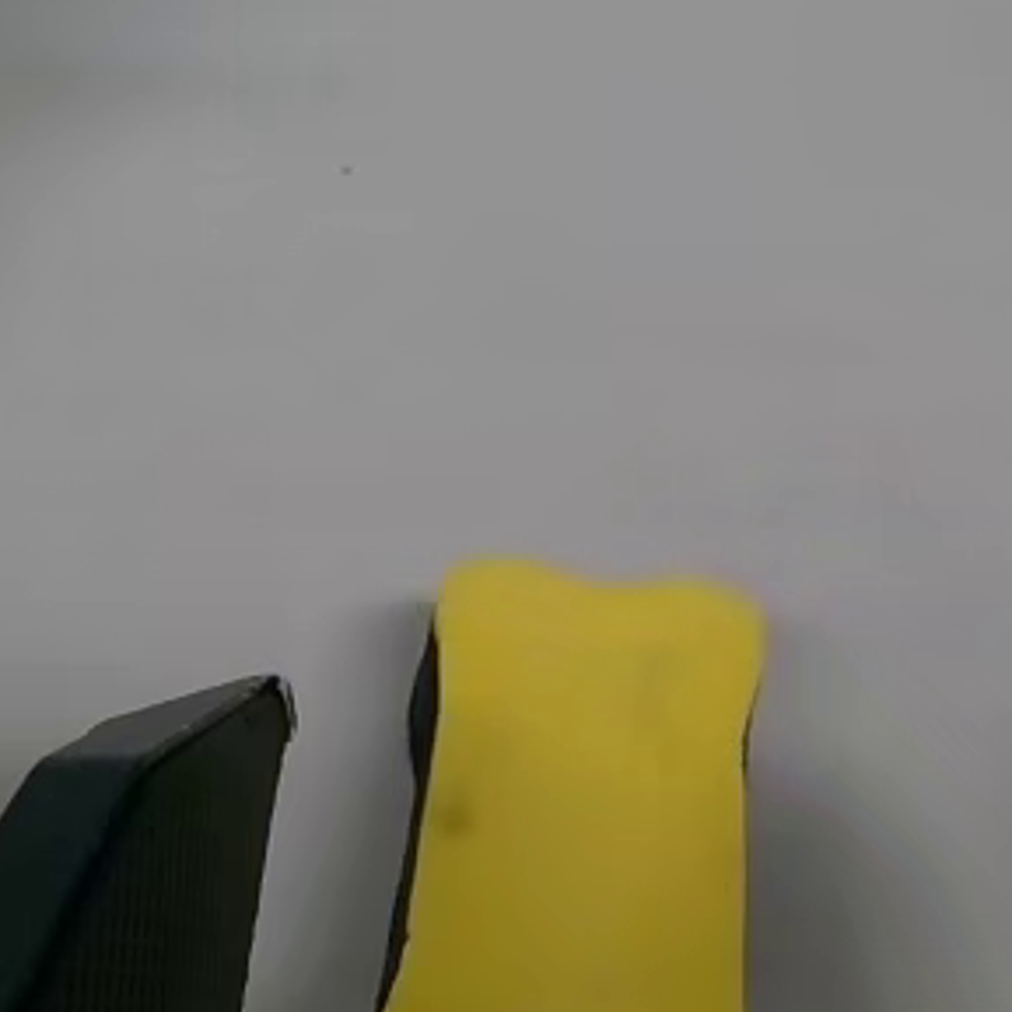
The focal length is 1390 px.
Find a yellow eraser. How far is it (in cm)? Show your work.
Position in the image: (562, 915)
Edge pixels: (395, 911), (743, 948)
Size in the image = √((743 − 395)² + (948 − 911)²) = 350 px
Real size ≈ 3.0 cm
Distance from the camera = focal length × real size ÷ size in the image = 1390 × 3.0 ÷ 350 = 11.9 cm
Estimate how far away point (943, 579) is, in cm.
17.2
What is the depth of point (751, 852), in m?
0.145
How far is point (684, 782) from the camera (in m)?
0.130
